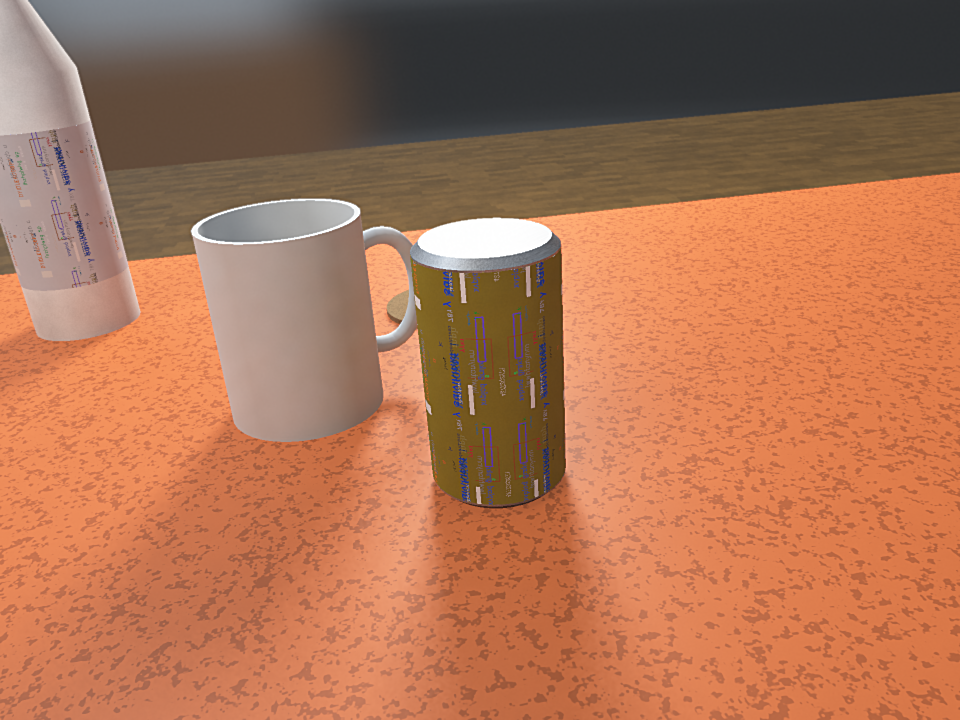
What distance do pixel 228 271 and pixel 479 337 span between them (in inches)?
5.87

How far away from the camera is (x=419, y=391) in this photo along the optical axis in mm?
485

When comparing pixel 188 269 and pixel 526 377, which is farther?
pixel 188 269

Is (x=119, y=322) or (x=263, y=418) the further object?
(x=119, y=322)

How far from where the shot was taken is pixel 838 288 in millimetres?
595

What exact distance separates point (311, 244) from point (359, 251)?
3.6cm

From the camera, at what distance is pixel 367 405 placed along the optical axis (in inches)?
17.97

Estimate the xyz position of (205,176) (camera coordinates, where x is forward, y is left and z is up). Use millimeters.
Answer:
(4423, 1519, 1016)

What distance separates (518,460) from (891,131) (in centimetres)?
476.6

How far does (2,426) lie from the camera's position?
47.8 cm

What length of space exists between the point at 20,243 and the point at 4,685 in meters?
0.372

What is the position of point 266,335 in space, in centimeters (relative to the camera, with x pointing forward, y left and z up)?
(41.3, 11.0, 1.3)

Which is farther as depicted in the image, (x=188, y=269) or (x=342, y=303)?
(x=188, y=269)

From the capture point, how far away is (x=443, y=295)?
1.079 ft

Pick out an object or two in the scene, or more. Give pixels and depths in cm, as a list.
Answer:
- can (492, 358): 33.5 cm

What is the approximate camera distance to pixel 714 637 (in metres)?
0.292

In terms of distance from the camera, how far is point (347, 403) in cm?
44.3

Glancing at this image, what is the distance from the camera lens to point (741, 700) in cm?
26.6
